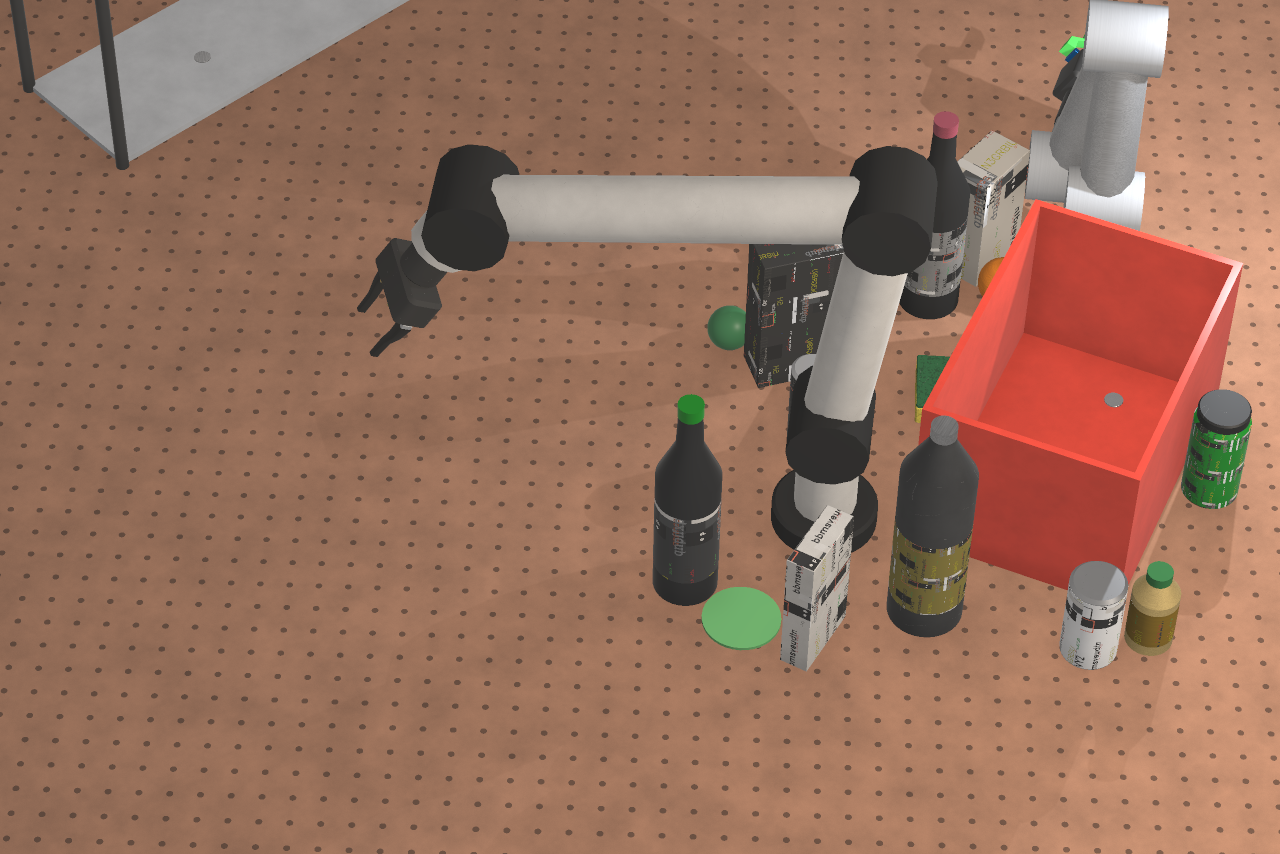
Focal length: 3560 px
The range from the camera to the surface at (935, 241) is 4.3 m.
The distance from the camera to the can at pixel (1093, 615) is 4.0 m.
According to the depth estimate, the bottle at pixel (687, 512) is 4.0 m from the camera.
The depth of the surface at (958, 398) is 4.2 m.
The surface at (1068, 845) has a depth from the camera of 3.9 m.
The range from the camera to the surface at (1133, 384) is 4.4 m.
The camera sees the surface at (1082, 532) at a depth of 4.1 m.
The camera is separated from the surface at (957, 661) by 4.1 m.
